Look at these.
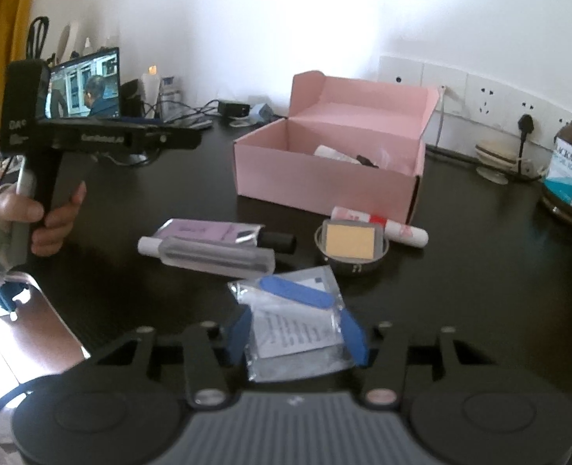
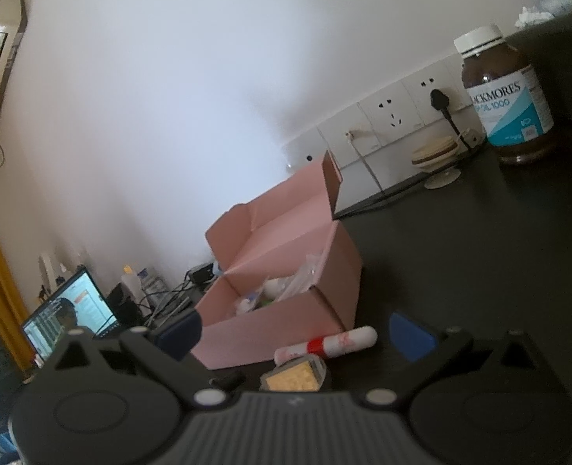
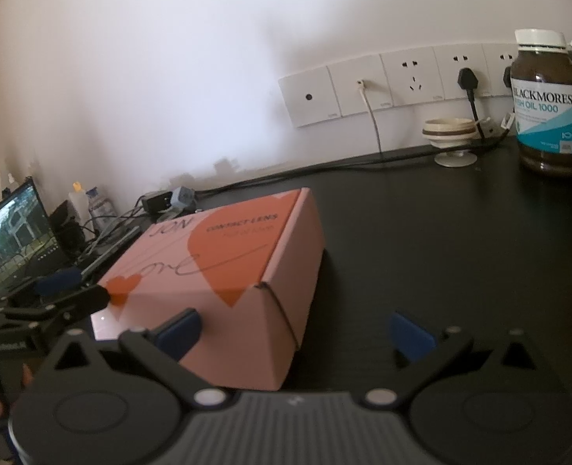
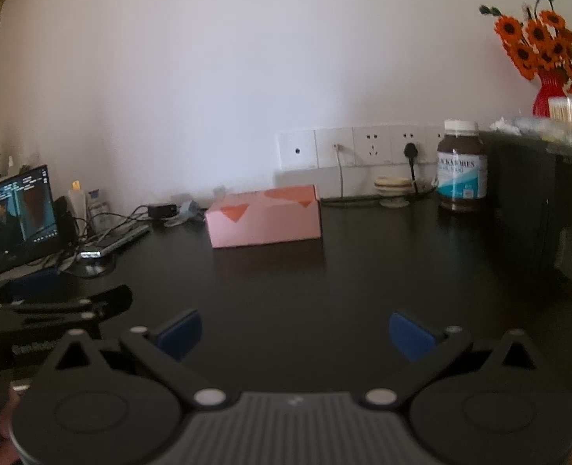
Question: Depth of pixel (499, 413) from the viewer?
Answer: Around 3.8 cm

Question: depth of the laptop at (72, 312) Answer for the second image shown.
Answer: Around 66.4 cm

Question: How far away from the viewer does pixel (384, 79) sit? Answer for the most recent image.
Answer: Around 56.1 cm

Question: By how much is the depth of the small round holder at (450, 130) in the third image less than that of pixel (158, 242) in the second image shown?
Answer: 44.0 cm

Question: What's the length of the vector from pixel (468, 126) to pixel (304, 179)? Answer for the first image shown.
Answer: Around 39.6 cm

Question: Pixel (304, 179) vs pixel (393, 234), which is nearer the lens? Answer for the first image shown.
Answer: Pixel (393, 234)

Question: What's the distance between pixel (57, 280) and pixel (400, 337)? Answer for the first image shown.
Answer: Around 26.6 cm

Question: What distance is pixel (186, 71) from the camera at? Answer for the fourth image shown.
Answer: Around 62.0 cm

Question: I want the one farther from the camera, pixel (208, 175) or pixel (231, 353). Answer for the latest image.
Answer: Pixel (208, 175)

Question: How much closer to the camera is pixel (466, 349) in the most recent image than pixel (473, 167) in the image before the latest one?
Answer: 22.8 cm

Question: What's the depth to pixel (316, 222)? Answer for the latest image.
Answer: Around 42.5 cm

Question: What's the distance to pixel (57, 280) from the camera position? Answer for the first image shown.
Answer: Around 19.6 cm

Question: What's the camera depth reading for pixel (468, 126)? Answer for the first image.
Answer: Around 43.4 cm

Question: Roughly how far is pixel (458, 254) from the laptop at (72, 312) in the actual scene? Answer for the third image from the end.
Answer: Around 92.6 cm

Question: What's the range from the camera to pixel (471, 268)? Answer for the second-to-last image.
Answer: Around 17.3 cm

